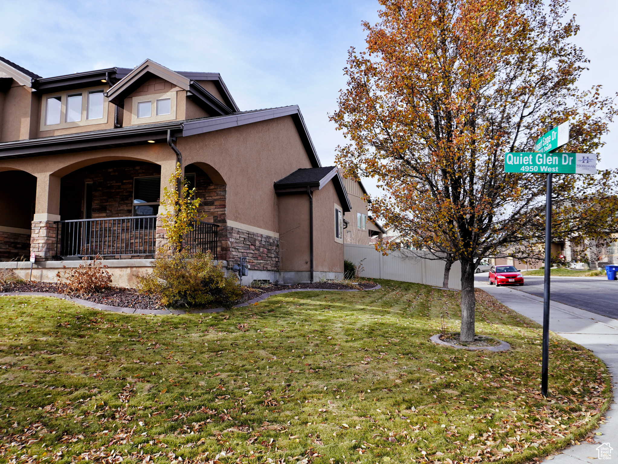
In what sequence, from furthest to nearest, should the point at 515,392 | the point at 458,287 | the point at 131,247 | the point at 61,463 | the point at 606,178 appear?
the point at 458,287 > the point at 131,247 > the point at 606,178 > the point at 515,392 > the point at 61,463

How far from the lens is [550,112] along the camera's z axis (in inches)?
269

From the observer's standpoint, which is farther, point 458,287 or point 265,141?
point 458,287

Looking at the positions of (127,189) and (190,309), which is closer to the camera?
(190,309)

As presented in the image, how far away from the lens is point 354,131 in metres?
7.98

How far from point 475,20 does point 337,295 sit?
8.36 metres

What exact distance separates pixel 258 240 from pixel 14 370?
29.4ft

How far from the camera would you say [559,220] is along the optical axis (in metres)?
6.31

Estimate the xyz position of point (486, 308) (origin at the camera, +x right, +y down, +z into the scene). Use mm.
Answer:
(6136, 2652, 13617)

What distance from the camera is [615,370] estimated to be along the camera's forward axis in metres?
6.25

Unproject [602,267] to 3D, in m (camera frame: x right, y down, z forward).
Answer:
(31.48, 3.84, 42.12)

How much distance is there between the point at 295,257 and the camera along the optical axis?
1519 cm

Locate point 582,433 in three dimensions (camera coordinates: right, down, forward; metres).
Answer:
(2.79, 2.06, 4.01)

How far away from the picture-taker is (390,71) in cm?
752

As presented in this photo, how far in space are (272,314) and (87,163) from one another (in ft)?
23.8

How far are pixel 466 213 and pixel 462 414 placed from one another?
11.8 ft

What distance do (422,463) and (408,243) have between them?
5170mm

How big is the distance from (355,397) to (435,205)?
12.6ft

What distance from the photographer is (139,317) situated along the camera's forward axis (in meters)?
7.89

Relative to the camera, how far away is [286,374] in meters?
5.55

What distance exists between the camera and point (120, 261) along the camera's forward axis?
33.5 ft

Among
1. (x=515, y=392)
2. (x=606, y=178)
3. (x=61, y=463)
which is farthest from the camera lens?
(x=606, y=178)

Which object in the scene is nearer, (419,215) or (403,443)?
(403,443)
